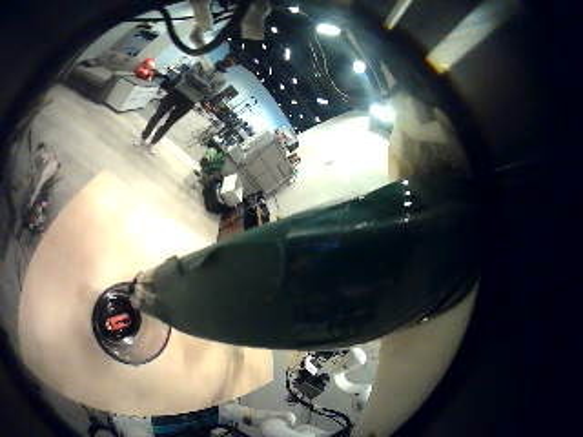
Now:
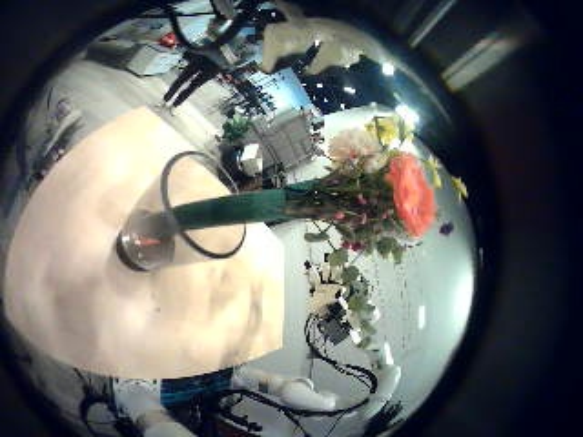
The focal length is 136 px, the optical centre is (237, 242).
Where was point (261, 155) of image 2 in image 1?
[240, 185]
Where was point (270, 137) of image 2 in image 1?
[248, 165]
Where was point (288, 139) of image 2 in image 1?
[266, 165]
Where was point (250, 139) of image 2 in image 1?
[228, 170]
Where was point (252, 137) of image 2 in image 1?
[230, 168]
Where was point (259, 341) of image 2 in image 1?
[244, 380]
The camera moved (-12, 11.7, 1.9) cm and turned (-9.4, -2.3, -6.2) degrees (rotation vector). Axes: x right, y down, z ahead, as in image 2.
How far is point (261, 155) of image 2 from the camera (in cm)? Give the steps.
Match in image 1: (240, 185)
Lens distortion: too large to triangulate
Depth by eye ≈ 196.7 cm
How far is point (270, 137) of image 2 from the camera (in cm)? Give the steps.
Match in image 1: (248, 165)
Lens distortion: too large to triangulate
Depth by eye ≈ 172.3 cm
